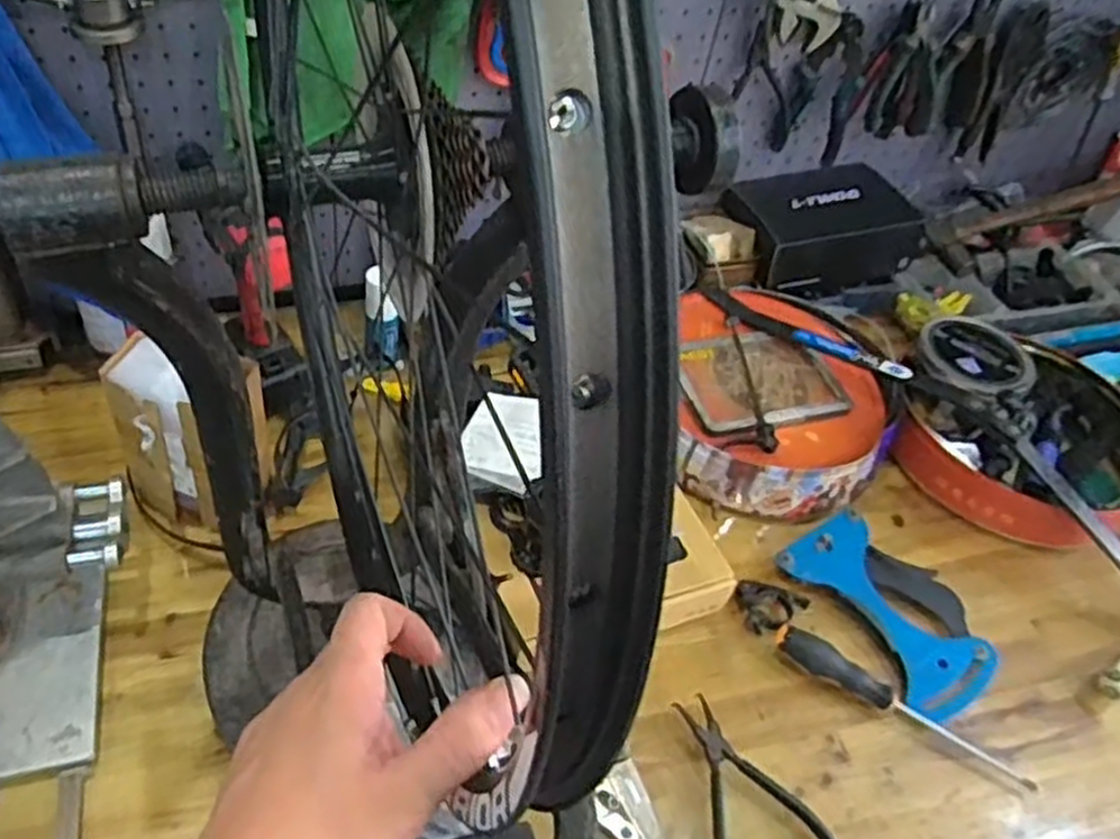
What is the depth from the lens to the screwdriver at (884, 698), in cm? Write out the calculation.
Edge pixels: (778, 634), (1037, 790)
Real size across the view ≈ 26.9 cm
Apparent size = sqrt((1037 - 778)^2 + (790 - 634)^2) = 302 px
Focal length ≈ 840 px
Distance = focal length * real size / apparent size = 840 * 26.9 / 302 = 74.8 cm
